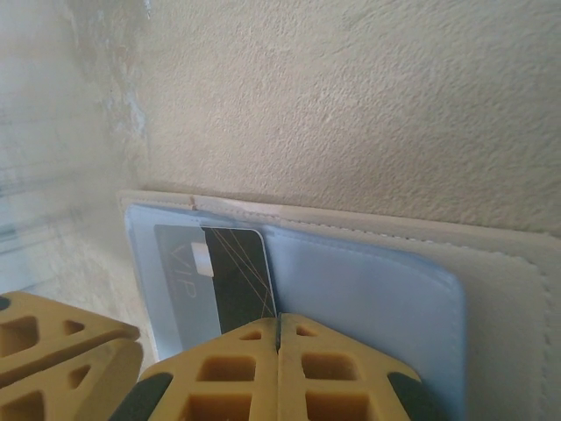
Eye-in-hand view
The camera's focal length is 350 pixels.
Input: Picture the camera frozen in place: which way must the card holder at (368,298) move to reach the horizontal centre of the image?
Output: left
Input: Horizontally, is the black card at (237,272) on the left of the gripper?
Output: yes
